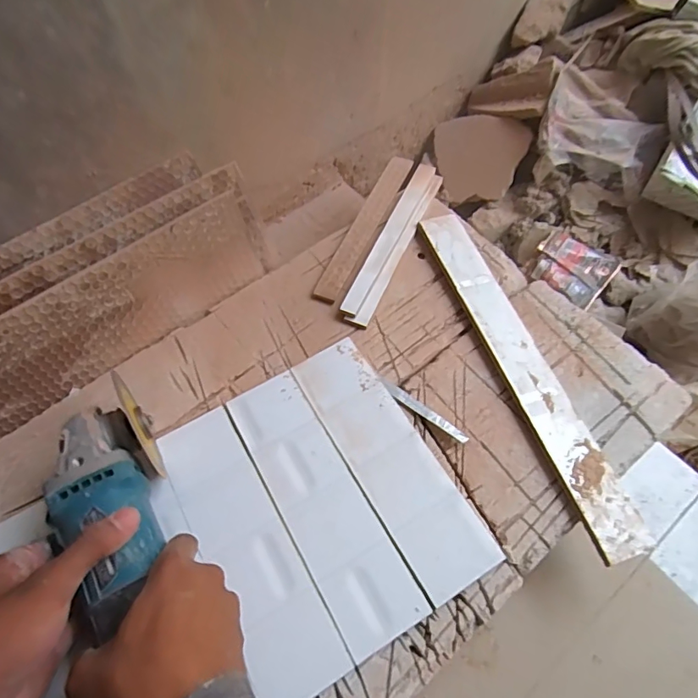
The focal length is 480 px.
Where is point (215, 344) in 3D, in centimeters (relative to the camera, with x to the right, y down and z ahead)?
(-14.3, -0.5, 51.6)

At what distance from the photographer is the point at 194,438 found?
45.3 centimetres

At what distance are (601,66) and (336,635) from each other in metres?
0.83

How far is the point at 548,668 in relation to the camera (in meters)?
0.42

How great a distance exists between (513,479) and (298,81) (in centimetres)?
50.0

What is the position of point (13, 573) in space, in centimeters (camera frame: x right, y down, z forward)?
(-21.9, 14.7, 31.4)

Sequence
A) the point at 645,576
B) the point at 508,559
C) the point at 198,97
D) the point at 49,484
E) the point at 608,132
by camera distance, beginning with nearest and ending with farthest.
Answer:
the point at 49,484 < the point at 508,559 < the point at 645,576 < the point at 198,97 < the point at 608,132

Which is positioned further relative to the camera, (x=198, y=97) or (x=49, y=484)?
(x=198, y=97)

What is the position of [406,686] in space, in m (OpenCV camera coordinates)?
(0.043, 0.255, 0.363)

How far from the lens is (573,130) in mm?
678

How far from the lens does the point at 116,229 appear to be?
1.542ft

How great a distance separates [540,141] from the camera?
68.6 centimetres

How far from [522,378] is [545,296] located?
12.0 centimetres

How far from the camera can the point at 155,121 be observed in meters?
0.49

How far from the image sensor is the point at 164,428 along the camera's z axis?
466mm

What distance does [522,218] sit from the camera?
72.3cm

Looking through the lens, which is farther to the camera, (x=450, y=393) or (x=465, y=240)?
(x=465, y=240)

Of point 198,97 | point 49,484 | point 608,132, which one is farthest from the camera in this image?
point 608,132

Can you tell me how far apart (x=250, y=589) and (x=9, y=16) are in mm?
481

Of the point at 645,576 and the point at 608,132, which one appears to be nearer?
the point at 645,576

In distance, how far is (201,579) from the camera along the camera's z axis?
0.31 m

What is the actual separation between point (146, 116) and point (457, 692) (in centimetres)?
61.2

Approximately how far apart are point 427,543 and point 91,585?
0.25 metres
